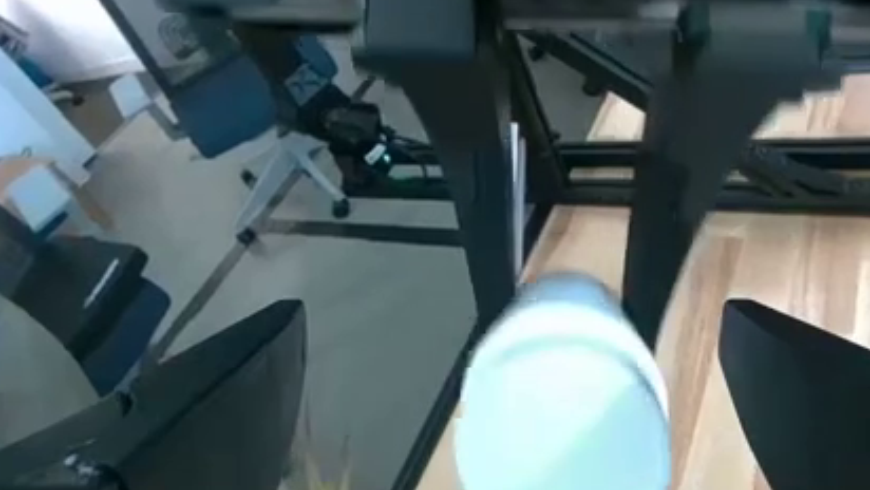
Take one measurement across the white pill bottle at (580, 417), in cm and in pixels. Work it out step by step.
Actual span ≈ 3.4 cm
Edges: (461, 417), (668, 417)
Span in the image = 668 − 461 = 207 px
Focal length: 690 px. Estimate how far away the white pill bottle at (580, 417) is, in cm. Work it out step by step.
Distance = focal length × actual span / span in the image = 690 × 3.4 / 207 = 11.3 cm
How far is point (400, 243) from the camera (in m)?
2.112
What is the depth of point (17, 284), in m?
1.525
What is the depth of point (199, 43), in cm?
231.3
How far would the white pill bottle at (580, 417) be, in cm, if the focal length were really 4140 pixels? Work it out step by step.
Distance = focal length × actual span / span in the image = 4140 × 3.4 / 207 = 68.0 cm
